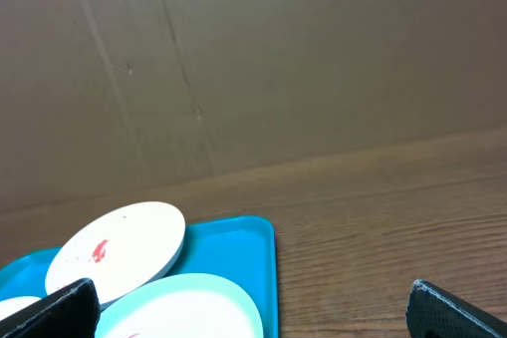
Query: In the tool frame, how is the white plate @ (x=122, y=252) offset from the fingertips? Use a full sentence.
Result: The gripper should go 7.2 inches left, 8.3 inches down and 11.6 inches forward.
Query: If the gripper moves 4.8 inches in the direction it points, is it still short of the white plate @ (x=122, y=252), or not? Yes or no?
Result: Yes
